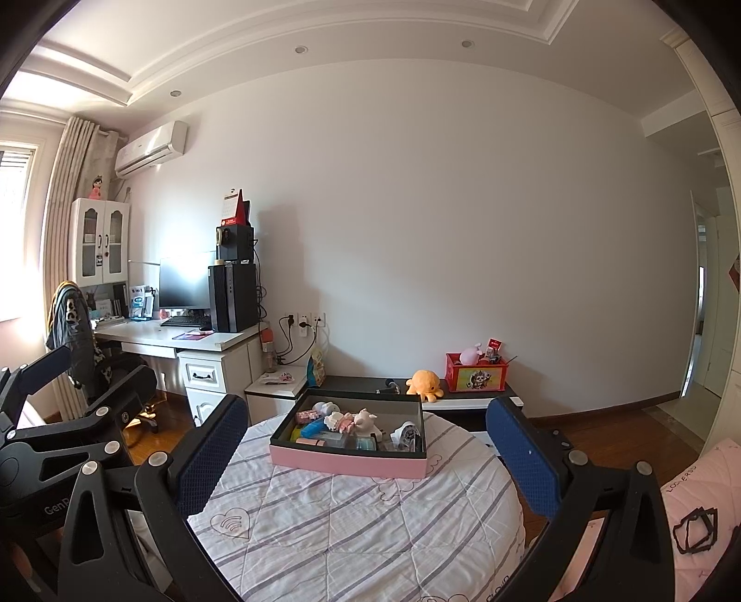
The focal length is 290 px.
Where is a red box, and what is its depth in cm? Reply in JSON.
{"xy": [477, 376], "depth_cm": 146.2}
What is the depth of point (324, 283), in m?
1.686
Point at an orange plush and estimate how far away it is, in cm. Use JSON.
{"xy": [424, 382], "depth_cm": 141.4}
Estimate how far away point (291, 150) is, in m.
1.589
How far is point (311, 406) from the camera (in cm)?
68.5
